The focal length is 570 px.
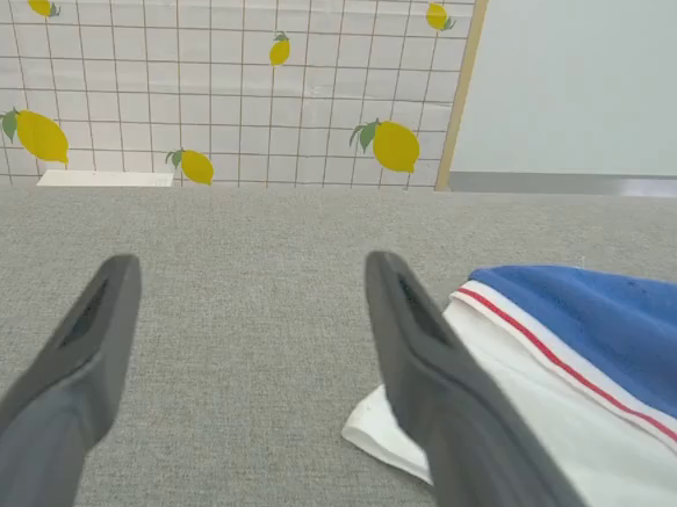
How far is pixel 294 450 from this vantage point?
0.762 ft

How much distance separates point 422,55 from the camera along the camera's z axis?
91.0cm

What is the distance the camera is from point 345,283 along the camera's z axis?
0.336 m

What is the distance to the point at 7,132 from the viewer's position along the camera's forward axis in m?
0.851

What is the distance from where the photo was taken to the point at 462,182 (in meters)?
1.253

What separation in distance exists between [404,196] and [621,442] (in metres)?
0.256

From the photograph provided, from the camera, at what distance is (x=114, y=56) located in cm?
81.9

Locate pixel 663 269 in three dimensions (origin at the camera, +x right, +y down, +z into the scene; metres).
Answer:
(0.203, 0.010, 0.398)

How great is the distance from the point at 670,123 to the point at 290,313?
1208 mm

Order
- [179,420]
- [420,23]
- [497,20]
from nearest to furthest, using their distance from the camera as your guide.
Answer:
1. [179,420]
2. [420,23]
3. [497,20]

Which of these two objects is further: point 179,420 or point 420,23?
point 420,23

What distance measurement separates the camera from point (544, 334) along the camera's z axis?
0.999ft

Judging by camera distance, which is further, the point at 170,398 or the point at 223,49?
the point at 223,49

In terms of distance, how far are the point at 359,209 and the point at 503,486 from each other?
0.366 metres

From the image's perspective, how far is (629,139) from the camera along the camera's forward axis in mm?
1258

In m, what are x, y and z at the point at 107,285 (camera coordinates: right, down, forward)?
(-0.039, 0.006, 0.092)

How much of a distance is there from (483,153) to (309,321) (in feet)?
3.267

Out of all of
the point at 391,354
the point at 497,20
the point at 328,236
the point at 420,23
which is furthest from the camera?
the point at 497,20

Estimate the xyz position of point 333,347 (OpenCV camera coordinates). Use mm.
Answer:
(-3, 46, 286)

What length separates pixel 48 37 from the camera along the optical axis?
0.784 m

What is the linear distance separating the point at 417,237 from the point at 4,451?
351mm

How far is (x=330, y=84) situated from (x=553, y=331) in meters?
0.688
